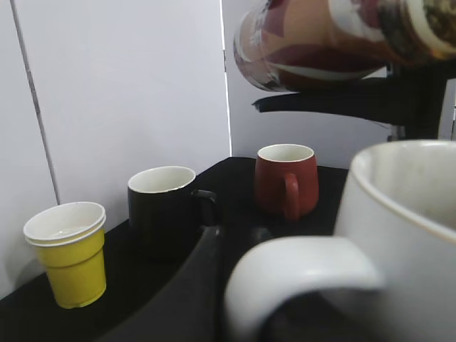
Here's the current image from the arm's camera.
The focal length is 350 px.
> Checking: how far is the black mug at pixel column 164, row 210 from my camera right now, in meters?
0.398 m
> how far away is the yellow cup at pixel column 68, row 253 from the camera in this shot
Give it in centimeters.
32.4 cm
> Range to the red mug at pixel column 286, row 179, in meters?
0.472 m
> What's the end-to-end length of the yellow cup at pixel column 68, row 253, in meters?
0.104 m
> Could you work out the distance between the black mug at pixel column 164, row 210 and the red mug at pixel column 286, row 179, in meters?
0.171 m
